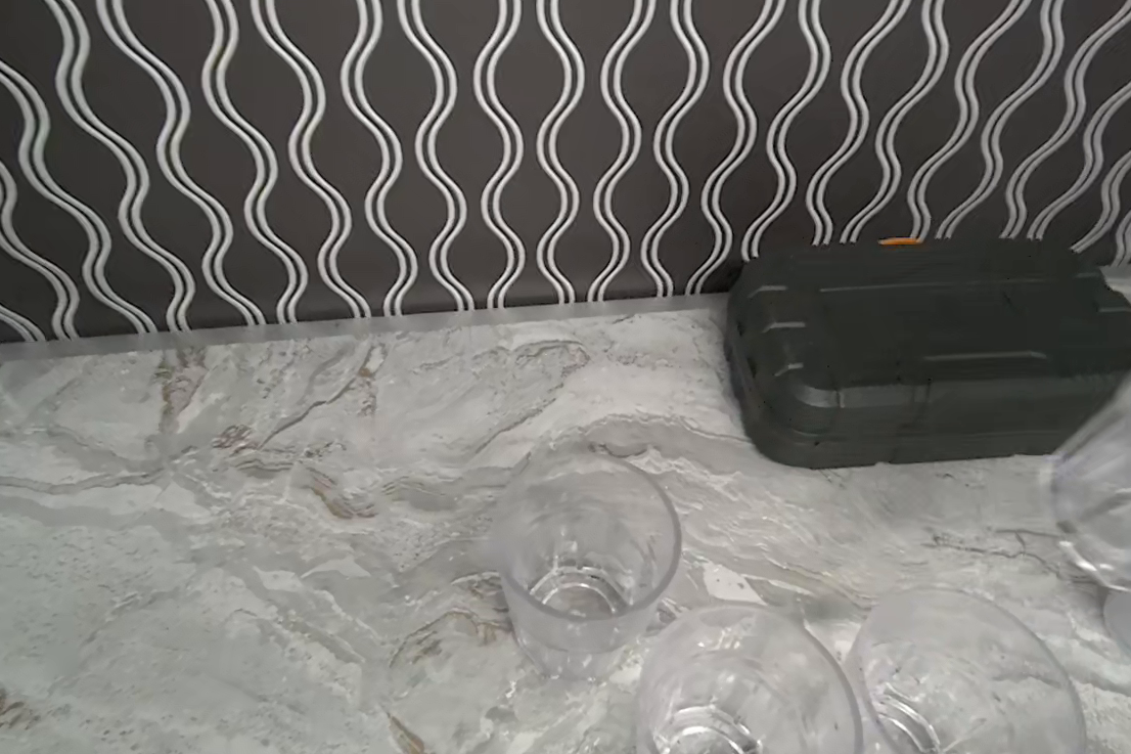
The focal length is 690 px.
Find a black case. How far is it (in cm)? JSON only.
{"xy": [947, 348], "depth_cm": 40.9}
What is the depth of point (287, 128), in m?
0.441
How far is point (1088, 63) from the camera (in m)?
0.480
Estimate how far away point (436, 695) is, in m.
0.351
